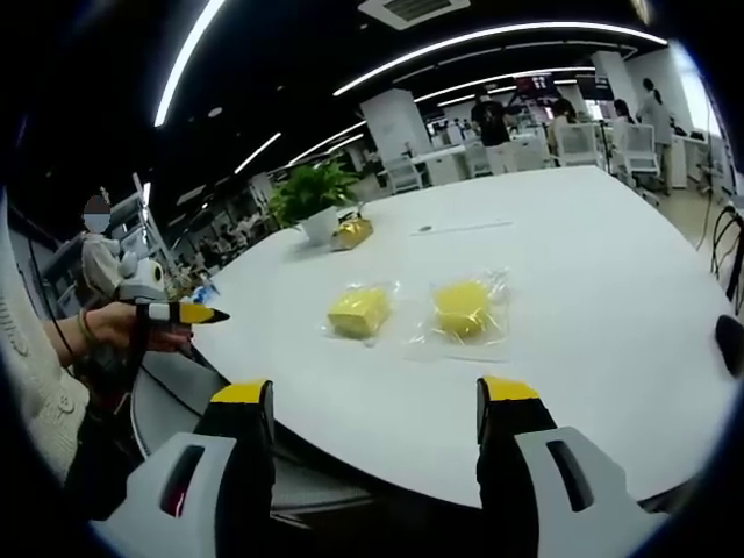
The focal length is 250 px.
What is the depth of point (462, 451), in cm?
17.5
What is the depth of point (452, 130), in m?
4.69
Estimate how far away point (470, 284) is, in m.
0.33
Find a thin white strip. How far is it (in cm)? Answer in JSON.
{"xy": [277, 134], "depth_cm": 440.0}
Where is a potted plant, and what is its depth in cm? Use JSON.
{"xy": [306, 200], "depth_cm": 85.2}
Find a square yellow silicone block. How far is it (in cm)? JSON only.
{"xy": [357, 314], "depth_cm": 37.8}
